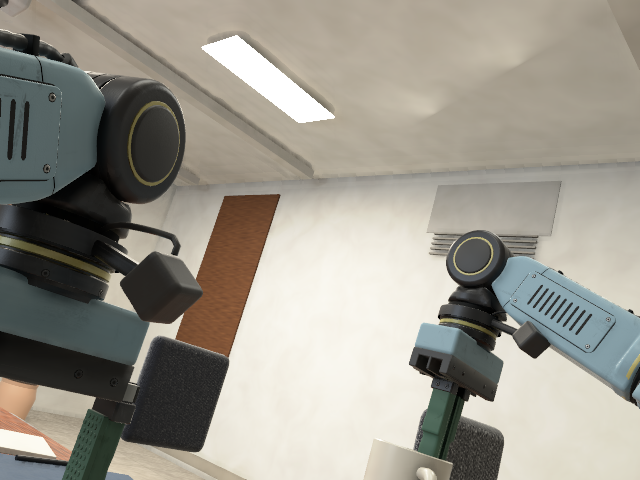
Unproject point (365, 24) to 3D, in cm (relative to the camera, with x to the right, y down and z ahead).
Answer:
(30.4, -144.1, 398.5)

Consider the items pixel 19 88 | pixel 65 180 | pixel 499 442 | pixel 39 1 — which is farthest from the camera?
pixel 39 1

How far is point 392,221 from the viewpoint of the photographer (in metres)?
6.05

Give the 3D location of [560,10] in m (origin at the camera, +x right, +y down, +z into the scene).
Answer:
(1.357, -1.295, 3.363)

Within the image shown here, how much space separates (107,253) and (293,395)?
5.95 meters

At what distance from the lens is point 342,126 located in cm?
554.0

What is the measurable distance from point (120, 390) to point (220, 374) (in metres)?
2.57

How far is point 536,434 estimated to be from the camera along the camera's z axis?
4.38 m

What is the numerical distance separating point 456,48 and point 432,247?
6.897 ft

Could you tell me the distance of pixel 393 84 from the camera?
4.60 m

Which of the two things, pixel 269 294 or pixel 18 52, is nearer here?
pixel 18 52

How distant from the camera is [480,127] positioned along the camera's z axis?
190.88 inches

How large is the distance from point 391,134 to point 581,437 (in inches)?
114.27

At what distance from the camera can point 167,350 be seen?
2589 millimetres

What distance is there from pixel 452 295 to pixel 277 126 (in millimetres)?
5464

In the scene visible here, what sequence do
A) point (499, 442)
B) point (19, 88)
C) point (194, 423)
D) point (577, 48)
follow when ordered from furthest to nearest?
point (577, 48)
point (194, 423)
point (499, 442)
point (19, 88)

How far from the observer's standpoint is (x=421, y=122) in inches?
198.63

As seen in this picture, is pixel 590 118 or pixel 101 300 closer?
pixel 101 300

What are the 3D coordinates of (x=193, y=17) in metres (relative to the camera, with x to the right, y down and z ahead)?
(-0.954, -1.678, 4.493)

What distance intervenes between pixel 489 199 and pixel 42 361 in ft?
17.67

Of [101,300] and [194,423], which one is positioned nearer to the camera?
[101,300]

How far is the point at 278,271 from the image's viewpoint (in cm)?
687.1

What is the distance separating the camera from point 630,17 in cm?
308.9
